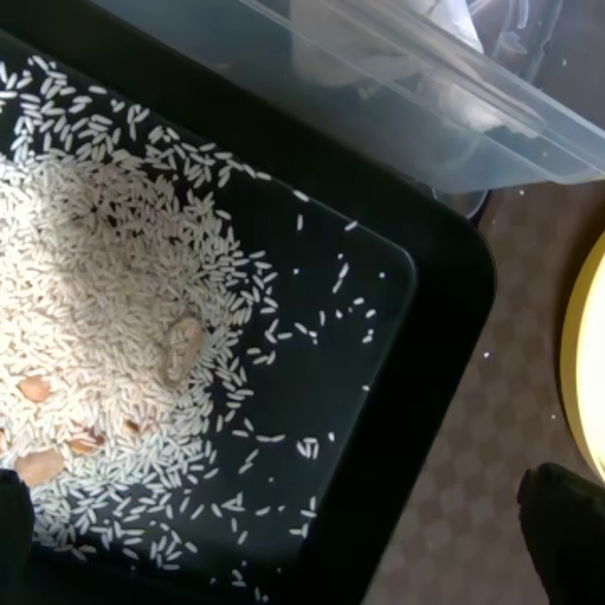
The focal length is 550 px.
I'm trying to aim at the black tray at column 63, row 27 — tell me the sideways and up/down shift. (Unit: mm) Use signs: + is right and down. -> (-69, -75)
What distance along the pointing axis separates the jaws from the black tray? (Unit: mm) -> 133
